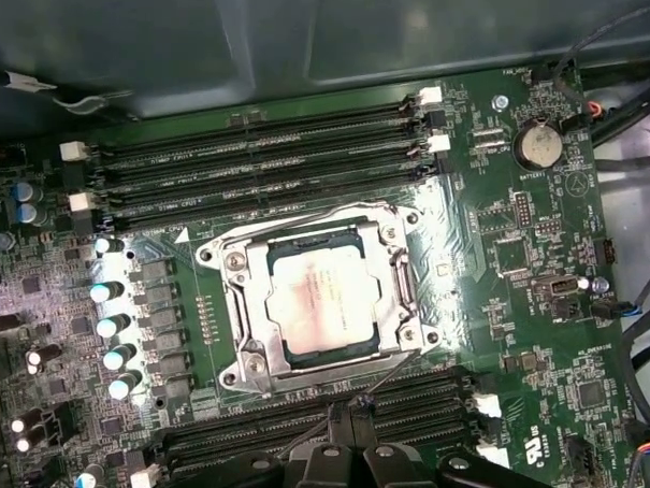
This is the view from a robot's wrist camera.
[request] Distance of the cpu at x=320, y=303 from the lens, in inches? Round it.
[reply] Approx. 7 in
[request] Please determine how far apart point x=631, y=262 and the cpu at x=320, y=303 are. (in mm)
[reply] Approx. 170 mm
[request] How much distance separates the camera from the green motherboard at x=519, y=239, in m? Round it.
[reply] Approx. 0.20 m
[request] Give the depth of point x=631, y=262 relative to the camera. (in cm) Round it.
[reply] Approx. 22 cm
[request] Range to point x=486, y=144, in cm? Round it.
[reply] Approx. 20 cm
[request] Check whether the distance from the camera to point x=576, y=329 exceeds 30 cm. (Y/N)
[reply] N
